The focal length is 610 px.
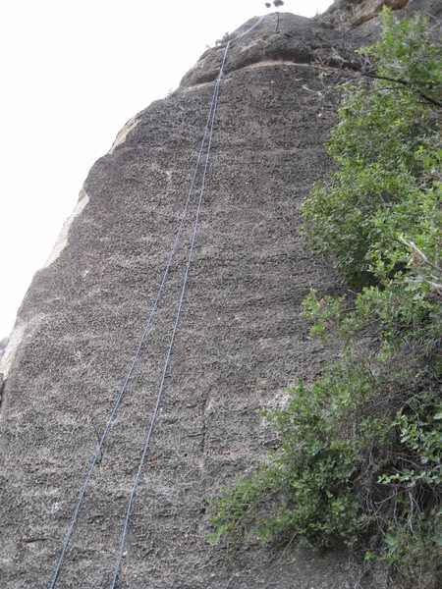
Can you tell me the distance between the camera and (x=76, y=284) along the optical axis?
215 inches

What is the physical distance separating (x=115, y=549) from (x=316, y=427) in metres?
1.48

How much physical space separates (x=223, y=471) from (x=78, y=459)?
1.05m

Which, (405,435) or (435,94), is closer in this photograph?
(405,435)

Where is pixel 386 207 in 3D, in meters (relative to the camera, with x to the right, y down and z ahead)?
(1.19, -0.62, 4.36)

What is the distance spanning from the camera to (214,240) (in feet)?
18.2

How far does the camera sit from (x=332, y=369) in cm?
389

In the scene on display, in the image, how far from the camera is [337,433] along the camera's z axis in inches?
147

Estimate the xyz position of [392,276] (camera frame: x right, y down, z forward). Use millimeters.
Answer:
(1308, -139, 4641)

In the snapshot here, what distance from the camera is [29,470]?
4340mm

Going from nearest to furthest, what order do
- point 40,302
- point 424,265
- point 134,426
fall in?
point 424,265 → point 134,426 → point 40,302

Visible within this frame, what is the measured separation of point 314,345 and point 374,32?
5724 millimetres

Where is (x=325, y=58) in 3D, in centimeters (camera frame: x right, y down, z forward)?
(124, -281, 722)

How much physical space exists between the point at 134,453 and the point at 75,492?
0.47 metres

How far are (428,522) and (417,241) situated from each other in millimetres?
1495

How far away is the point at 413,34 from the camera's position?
13.6 ft

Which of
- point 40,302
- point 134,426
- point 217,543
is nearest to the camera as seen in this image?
point 217,543

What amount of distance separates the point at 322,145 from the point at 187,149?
55.7 inches

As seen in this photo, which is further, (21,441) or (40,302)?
(40,302)

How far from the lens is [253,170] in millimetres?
6105

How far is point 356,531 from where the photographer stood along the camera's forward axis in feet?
11.5

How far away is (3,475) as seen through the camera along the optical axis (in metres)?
4.36

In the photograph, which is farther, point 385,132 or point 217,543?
point 385,132
